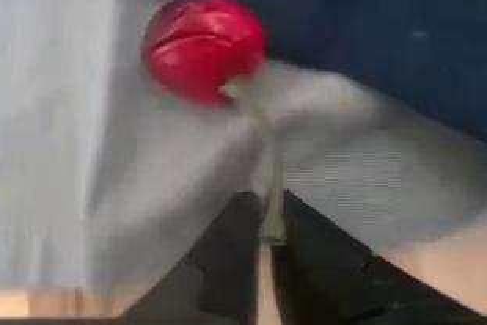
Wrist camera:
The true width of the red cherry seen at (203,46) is 0.8 in.
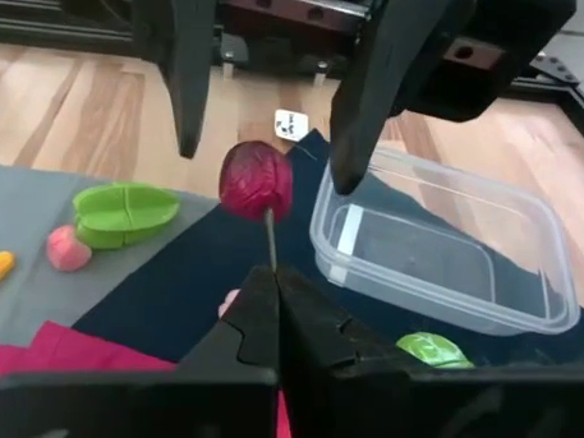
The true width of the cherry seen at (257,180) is 0.8 in.
